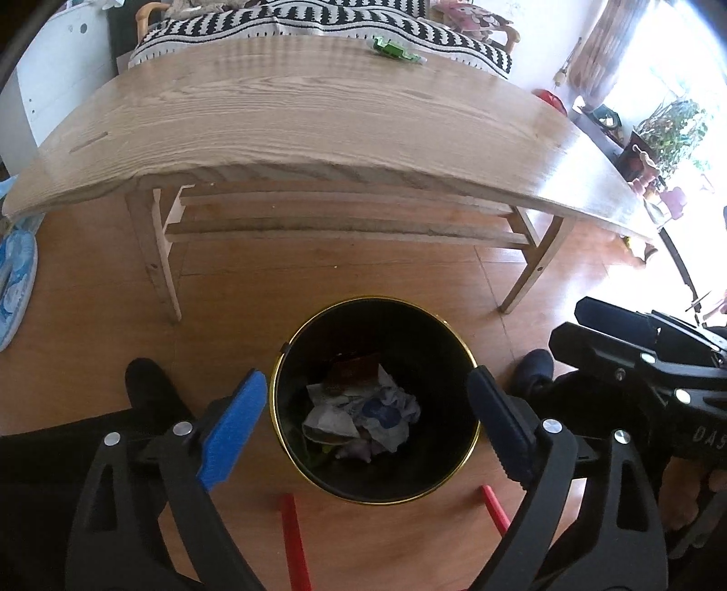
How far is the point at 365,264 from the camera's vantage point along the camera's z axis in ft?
2.22

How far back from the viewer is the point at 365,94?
0.777ft

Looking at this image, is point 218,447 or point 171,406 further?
point 171,406

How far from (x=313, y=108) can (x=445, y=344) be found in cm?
31.3

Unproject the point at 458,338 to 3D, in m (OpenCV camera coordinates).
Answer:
(0.117, 0.055, 0.331)

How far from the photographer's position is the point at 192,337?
20.08 inches

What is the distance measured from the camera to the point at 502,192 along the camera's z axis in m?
0.20

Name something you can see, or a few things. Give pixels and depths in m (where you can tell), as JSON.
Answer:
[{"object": "counter", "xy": [318, 114], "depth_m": 0.198}, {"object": "crumpled trash", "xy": [359, 418], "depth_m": 0.429}, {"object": "green wrapper", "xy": [395, 49]}]

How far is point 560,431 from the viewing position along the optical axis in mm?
63

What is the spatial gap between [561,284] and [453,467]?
2.711 feet

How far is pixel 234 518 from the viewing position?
368 millimetres

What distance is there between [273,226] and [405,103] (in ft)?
0.86

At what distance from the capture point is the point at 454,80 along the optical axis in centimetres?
34.5

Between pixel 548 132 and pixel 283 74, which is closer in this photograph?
pixel 283 74

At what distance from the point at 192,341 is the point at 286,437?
0.39m

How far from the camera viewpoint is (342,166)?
0.560 ft

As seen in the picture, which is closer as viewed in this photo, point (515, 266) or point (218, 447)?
point (218, 447)

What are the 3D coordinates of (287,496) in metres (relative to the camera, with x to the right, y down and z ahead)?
(-0.143, 0.375, 0.404)
